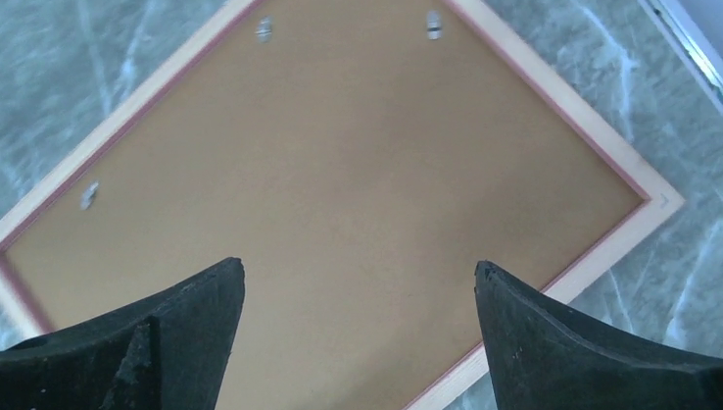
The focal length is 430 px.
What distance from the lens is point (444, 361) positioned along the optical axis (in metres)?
0.302

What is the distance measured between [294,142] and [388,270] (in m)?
0.120

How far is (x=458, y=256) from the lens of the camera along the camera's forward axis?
12.03 inches

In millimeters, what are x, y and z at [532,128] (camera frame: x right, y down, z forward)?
(124, -55, 306)

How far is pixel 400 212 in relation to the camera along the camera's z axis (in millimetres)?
312

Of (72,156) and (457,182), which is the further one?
(72,156)

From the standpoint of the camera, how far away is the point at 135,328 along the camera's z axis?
8.5 cm

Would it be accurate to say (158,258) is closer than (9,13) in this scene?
Yes

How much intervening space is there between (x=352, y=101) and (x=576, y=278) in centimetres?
20.8

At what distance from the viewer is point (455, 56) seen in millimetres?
316

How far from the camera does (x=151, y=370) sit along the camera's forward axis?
8.9 centimetres

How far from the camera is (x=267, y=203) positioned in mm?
328

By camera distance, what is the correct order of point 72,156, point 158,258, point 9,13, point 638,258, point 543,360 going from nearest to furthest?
point 543,360, point 638,258, point 158,258, point 72,156, point 9,13

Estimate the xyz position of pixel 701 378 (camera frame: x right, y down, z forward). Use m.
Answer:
(0.037, 0.019, 0.044)

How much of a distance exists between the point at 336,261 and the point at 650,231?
22.4cm

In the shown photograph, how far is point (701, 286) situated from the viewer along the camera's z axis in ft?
0.921

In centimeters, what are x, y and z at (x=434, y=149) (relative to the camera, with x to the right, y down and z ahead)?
(5.4, -4.1, 31.4)

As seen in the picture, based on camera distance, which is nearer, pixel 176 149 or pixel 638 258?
pixel 638 258

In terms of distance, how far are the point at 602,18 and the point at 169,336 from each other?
1.145 ft

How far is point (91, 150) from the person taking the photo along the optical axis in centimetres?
35.8

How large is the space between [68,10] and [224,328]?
398 mm

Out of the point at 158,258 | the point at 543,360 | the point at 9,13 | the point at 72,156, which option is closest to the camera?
the point at 543,360

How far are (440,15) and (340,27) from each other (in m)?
0.077
